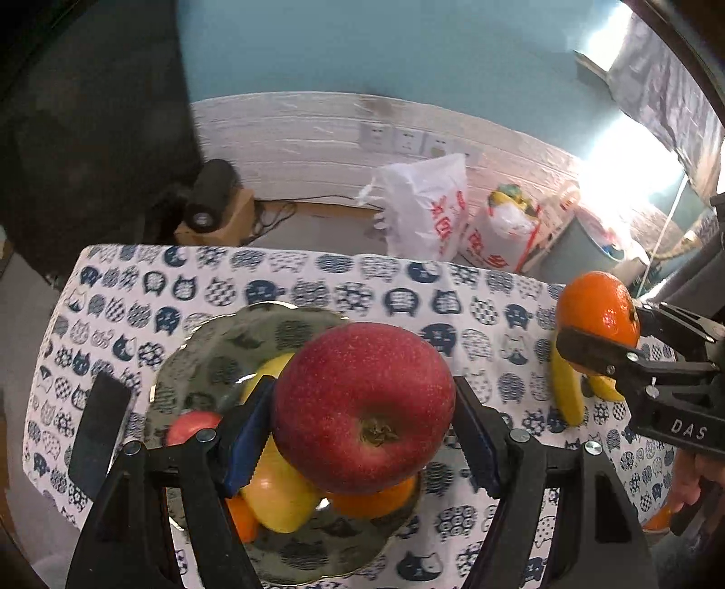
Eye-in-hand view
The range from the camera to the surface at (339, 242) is 833 millimetres.
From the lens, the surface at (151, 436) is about 177 millimetres away.
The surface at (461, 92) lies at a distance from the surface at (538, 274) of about 679 millimetres.
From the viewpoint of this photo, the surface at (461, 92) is 510 millimetres away.
